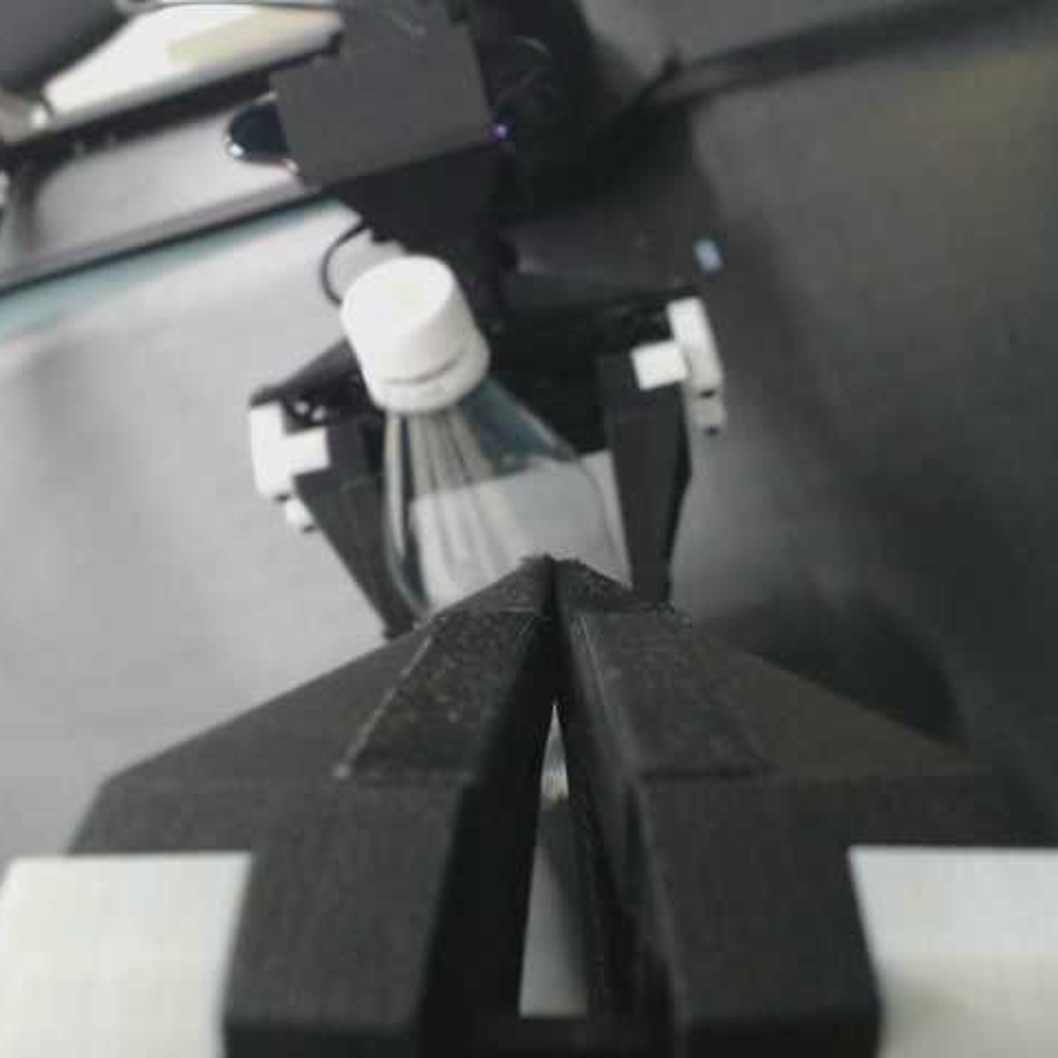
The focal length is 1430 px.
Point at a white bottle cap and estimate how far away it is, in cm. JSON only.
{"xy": [406, 318], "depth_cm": 36.5}
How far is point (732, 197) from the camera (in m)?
0.706
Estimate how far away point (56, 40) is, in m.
1.229
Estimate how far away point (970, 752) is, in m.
0.470
